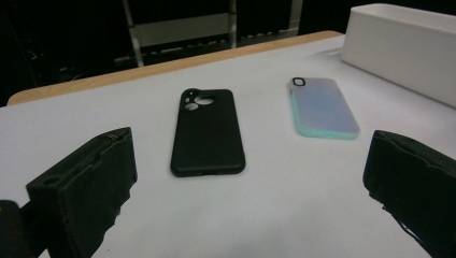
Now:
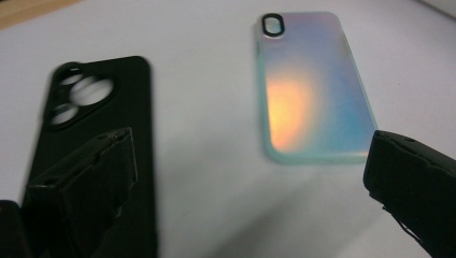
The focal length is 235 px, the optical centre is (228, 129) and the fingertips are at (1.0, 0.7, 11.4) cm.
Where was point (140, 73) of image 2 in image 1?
[228, 96]
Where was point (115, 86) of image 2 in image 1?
[216, 100]
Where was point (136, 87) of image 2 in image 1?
[227, 101]
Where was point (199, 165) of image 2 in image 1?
[262, 135]
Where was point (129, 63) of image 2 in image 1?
[222, 92]
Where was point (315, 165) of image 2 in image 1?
[326, 138]
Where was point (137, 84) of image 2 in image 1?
[227, 99]
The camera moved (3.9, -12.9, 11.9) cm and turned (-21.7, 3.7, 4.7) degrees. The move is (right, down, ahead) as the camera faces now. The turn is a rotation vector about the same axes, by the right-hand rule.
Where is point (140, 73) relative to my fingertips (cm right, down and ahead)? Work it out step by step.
In image 1: (228, 96)
Lens distortion: small
Without the rotation = (228, 96) rotated by (21.7, -3.7, -4.7) degrees = (204, -4)
Shift in y = -4 - 73 = -77 px
Pixels from centre = -4 - 129 = -133 px
Depth = (focal length × move down - pixels from centre × move ahead) / shift = (235 × (-12.9) - (-133) × 11.9) / (-77) = (-3031.5 - (-1582.7)) / (-77) = -1448.8 / (-77) = 18.8 cm
Right of the camera = (x - centre x) × depth / focal length = (140 - 228) × 18.8 / 235 = -7.0 cm
Down from the camera = (y - centre y) × depth / focal length = (73 - 129) × 18.8 / 235 = -4.5 cm
From the fingertips = (right, down, depth) - fingertips = (-7.0, -4.5, 18.8) - (1.0, 0.7, 11.4) = (-8.0, -5.2, 7.4) cm
Between the fingers? no
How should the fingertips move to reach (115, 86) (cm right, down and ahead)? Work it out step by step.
In image 1: (216, 100)
Lens distortion: small
Without the rotation = (216, 100) rotated by (21.7, -3.7, -4.7) degrees = (191, 2)
Shift in y = 2 - 86 = -84 px
Pixels from centre = 2 - 129 = -127 px
Depth = (focal length × move down - pixels from centre × move ahead) / shift = (235 × (-12.9) - (-127) × 11.9) / (-84) = (-3031.5 - (-1511.3)) / (-84) = -1520.2 / (-84) = 18.1 cm
Right of the camera = (x - centre x) × depth / focal length = (115 - 228) × 18.1 / 235 = -8.7 cm
Down from the camera = (y - centre y) × depth / focal length = (86 - 129) × 18.1 / 235 = -3.3 cm
From the fingertips = (right, down, depth) - fingertips = (-8.7, -3.3, 18.1) - (1.0, 0.7, 11.4) = (-9.7, -4.0, 6.7) cm
Between the fingers? no
